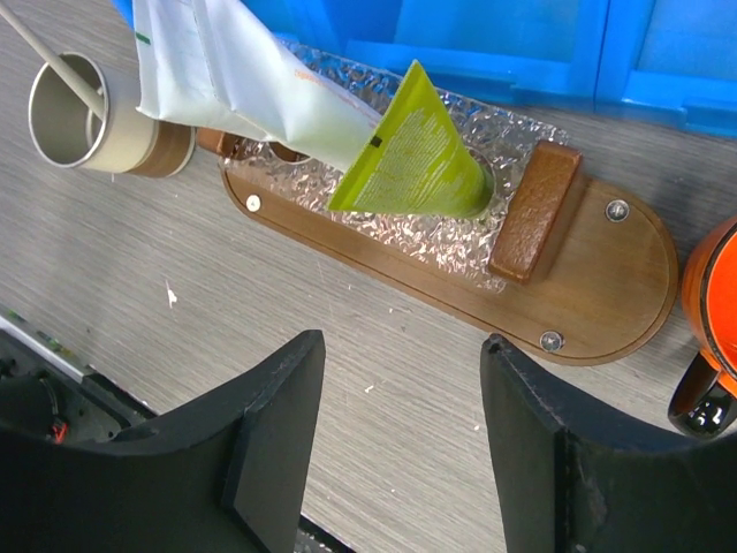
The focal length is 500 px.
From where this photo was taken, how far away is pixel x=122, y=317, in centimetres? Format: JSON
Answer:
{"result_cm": 45.3}
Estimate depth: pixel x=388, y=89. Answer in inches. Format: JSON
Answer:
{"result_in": 9.2}
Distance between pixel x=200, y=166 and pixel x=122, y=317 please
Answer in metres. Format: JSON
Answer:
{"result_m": 0.154}
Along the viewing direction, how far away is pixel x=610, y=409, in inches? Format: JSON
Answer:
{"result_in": 3.4}
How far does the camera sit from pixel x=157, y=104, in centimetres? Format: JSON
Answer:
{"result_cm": 16.5}
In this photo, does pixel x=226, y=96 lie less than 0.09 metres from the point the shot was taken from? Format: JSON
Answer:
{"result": false}
